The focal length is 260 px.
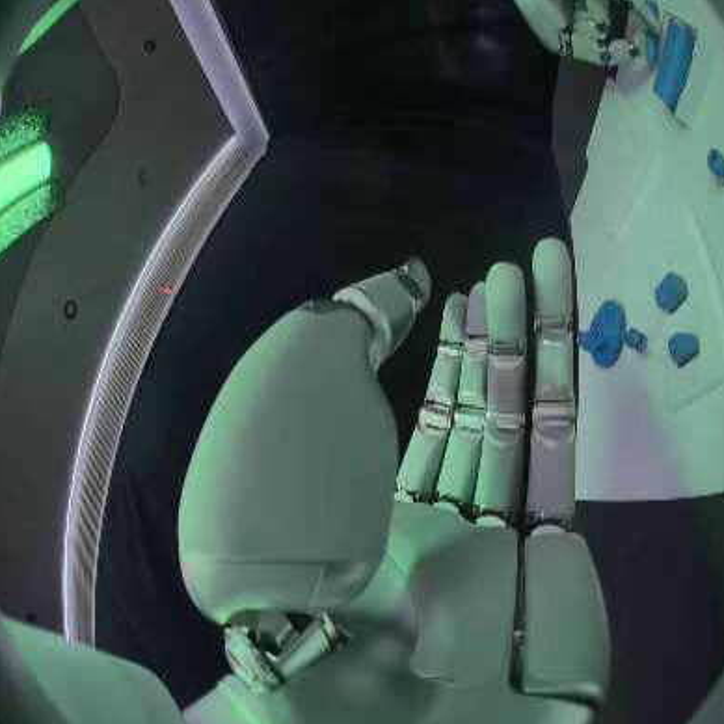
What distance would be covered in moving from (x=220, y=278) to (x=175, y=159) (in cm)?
83.1

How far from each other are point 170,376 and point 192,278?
19.60 inches

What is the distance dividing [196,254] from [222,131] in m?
0.767

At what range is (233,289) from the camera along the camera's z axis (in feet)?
3.543

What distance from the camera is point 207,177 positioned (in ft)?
4.403

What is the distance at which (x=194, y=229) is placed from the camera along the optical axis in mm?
1329

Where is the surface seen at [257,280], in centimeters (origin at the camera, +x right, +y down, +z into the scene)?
(-45.2, -28.0, 102.5)

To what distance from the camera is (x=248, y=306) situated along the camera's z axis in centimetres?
99.8

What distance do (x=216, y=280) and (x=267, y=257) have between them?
0.354 metres

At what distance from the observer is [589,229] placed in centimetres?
25.9

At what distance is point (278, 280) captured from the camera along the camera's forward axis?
0.968 m

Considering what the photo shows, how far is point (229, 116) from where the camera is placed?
138.1 centimetres

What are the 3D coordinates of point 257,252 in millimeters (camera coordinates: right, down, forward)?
(-493, -408, 1095)

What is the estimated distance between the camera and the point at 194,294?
1223mm

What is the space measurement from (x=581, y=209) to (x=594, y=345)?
0.221 meters

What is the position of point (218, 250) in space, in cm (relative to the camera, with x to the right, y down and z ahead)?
(-82.5, -50.2, 127.2)

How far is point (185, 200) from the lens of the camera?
1.263 meters
